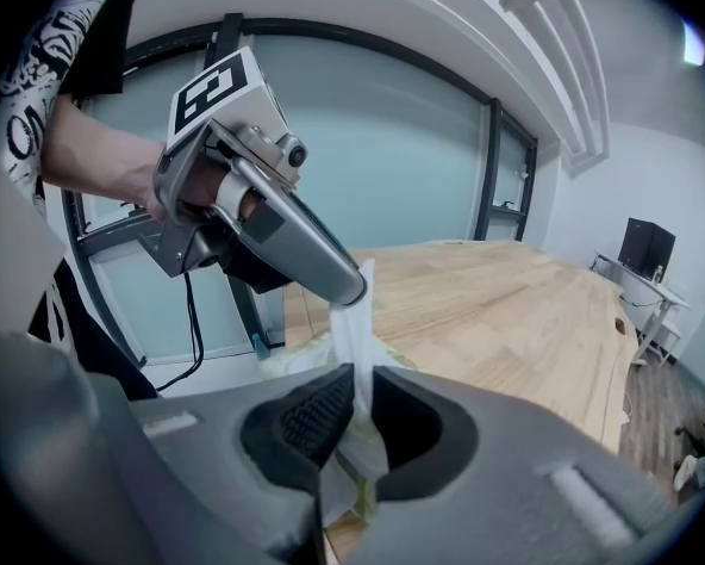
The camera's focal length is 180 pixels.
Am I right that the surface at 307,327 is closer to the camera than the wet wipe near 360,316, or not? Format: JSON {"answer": false}
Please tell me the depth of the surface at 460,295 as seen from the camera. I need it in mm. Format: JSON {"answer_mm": 334}
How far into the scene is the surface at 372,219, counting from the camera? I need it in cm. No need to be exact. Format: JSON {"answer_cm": 100}
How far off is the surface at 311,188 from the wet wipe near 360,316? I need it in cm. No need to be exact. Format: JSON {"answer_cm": 87}
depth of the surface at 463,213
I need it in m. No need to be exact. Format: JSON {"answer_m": 1.24}
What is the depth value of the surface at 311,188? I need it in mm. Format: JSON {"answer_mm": 811}
